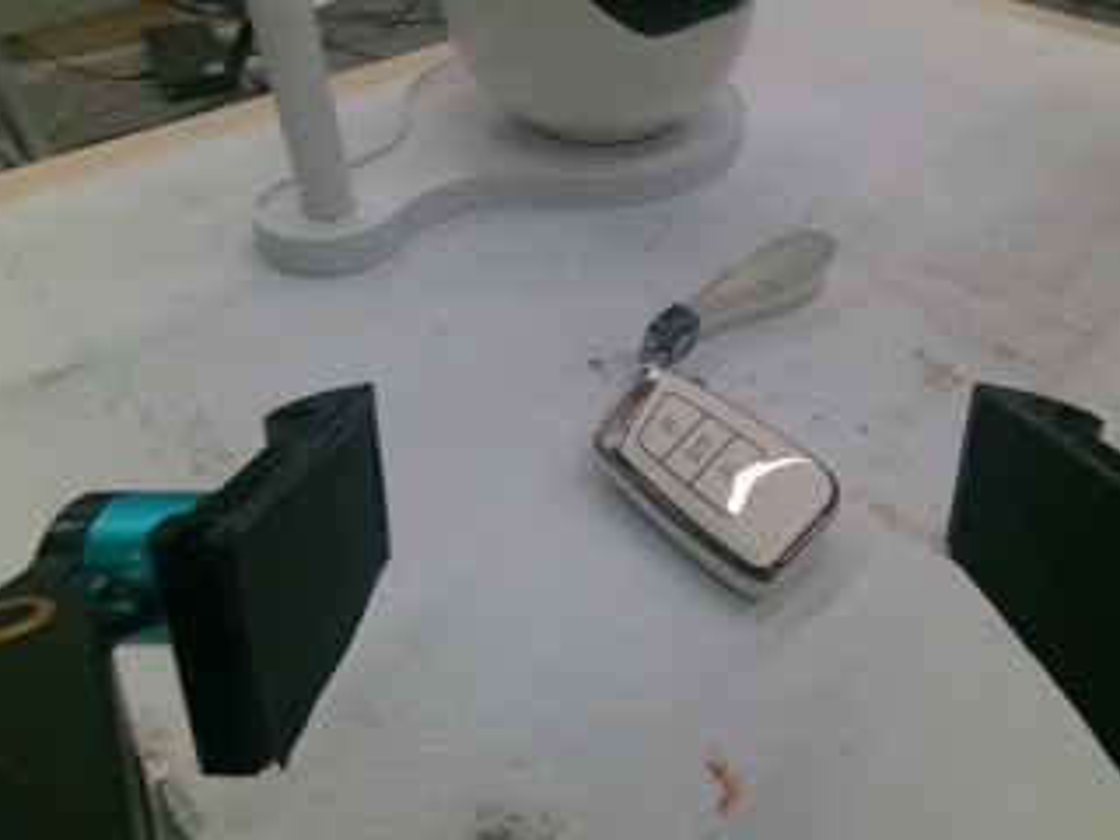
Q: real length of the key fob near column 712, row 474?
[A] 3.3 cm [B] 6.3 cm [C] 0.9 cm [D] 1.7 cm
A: [B]
